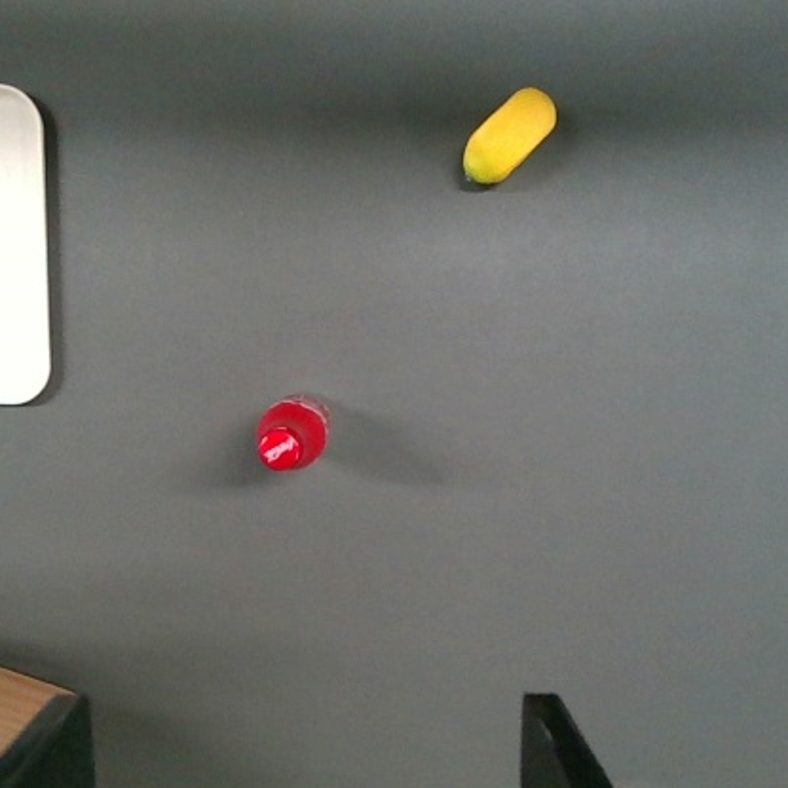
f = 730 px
quick check: the bottle at 291,431 left or right of the tool tip
[A] right [B] left
=> B
Tell me whether the jaws would still fall short of the bottle at 291,431 once pushed 0.7 metres along their axis.
[A] Yes [B] No
=> B
